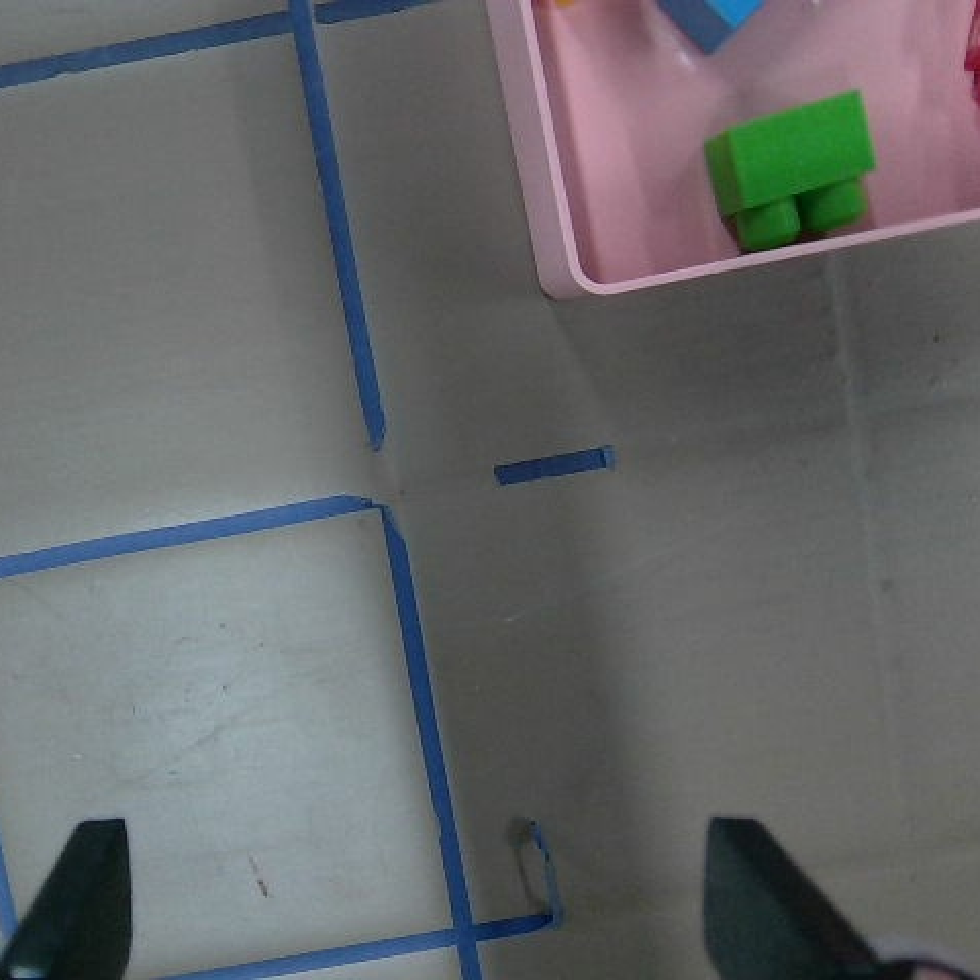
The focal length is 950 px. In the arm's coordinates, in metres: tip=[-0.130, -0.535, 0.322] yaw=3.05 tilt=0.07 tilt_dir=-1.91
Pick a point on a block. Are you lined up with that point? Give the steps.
Block: pixel (787, 172)
Going straight down, the gripper lands at: (369, 578)
Offset right in the image ≈ 0.195 m
Offset up in the image ≈ 0.190 m
Image right, in the arm's axes = (cos(yaw), sin(yaw)) = (cos(3.05), sin(3.05)) = (-0.996, 0.091)
Image up, in the arm's axes = (-sin(yaw), cos(yaw)) = (-0.091, -0.996)
Move = offset right * image right + offset up * image up = 0.195 * (-0.996, 0.091) + 0.190 * (-0.091, -0.996) = (-0.212, -0.171) m
Target = tip + move = (-0.130, -0.535) + (-0.212, -0.171) = (-0.342, -0.706) m
Length of the move = sqrt((-0.212)^2 + (-0.171)^2) = 0.272 m
Lined up (within 0.02 m)? 0.272 >= 0.02, so no
